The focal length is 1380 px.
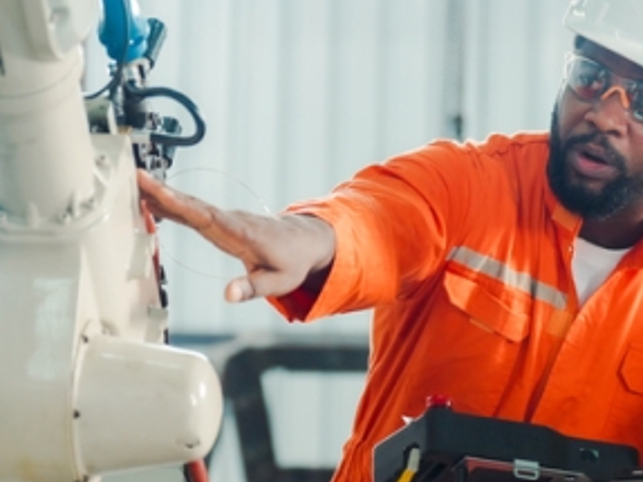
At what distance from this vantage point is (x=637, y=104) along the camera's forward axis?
7.62 feet

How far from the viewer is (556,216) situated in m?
2.29

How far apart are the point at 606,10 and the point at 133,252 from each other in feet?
4.05

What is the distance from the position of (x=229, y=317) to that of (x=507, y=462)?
2.96m

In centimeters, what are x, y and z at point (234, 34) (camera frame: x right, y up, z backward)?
(-31, 73, -494)

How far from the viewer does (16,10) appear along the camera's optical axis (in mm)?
1206

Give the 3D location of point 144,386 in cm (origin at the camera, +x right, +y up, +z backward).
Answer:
(-16, -14, -130)

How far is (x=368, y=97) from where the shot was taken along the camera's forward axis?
4.88m

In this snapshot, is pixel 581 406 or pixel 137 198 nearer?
pixel 137 198

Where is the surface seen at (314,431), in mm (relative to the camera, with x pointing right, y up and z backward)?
(-22, -651, -4729)

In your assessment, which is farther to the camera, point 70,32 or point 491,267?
point 491,267

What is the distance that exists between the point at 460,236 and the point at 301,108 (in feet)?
8.84

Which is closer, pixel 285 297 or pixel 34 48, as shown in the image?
pixel 34 48

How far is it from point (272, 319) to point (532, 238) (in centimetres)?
252

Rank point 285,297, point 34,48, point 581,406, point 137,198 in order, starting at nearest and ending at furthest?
1. point 34,48
2. point 137,198
3. point 285,297
4. point 581,406

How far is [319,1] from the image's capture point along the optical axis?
4.91 meters

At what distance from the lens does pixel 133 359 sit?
4.30ft

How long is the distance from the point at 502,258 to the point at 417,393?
0.26 metres

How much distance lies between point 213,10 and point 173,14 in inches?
5.7

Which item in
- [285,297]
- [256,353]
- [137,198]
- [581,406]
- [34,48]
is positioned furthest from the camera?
[256,353]

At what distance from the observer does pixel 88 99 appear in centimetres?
147

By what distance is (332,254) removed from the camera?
6.01 ft

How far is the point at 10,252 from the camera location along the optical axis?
132 centimetres
